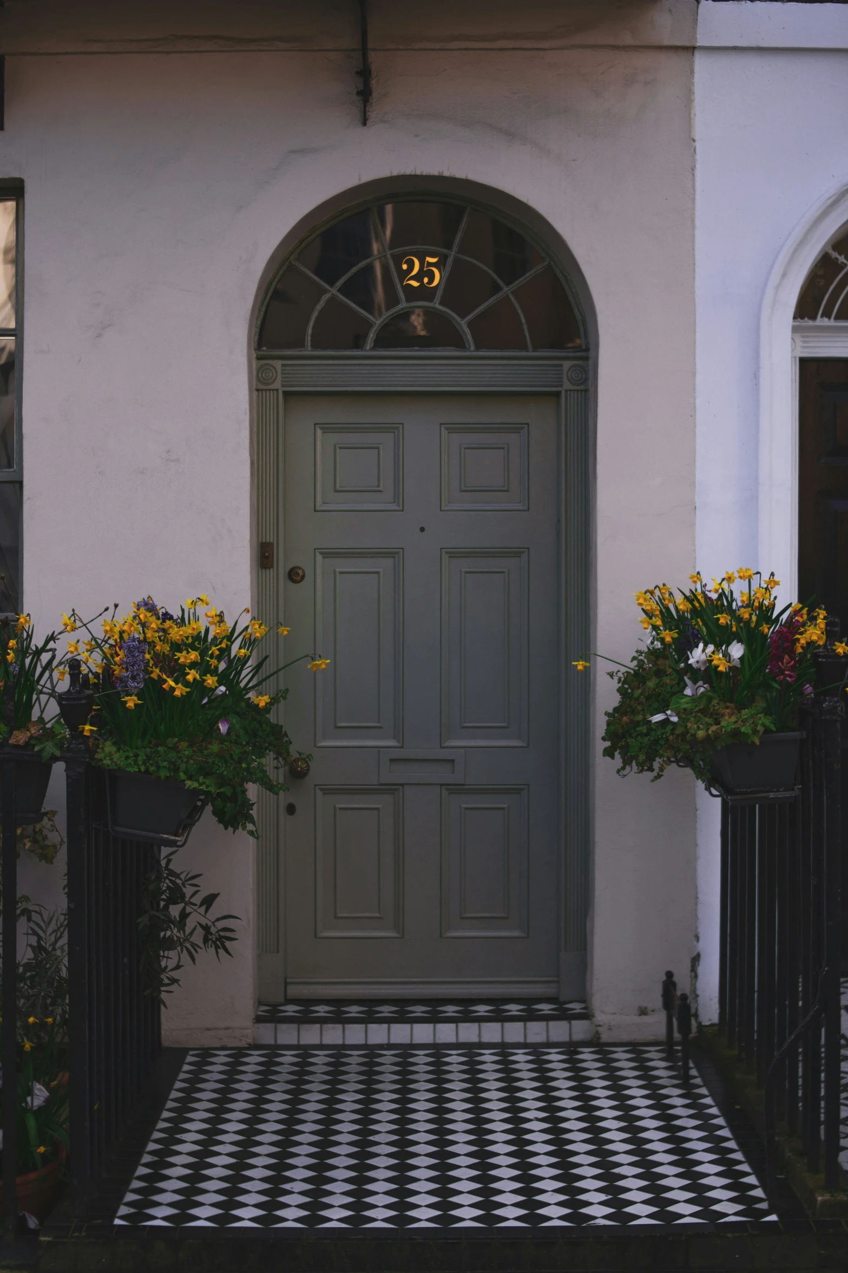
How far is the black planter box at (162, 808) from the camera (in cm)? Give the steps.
Opposite edges: (107, 787), (204, 807)
Real span ≈ 30.0 cm
Apparent span = √((204 - 107)² + (807 - 787)²) = 99 px
Focal length ≈ 1180 px
Distance from the camera = focal length · real span / apparent span = 1180 · 30.0 / 99 = 357.6 cm
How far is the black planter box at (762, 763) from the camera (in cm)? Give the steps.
Opposite edges: (709, 764), (798, 756)
Real span ≈ 27.1 cm
Apparent span = √((798 - 709)² + (764 - 756)²) = 89 px
Distance from the camera = focal length · real span / apparent span = 1180 · 27.1 / 89 = 359.3 cm
